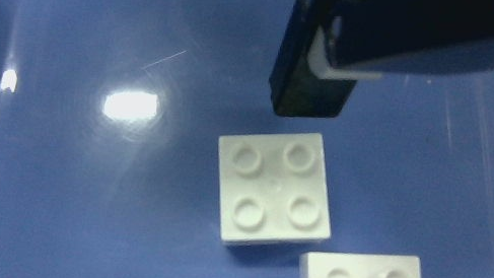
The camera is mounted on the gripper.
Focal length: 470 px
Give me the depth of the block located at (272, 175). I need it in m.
0.142
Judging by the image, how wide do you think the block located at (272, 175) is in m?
0.031
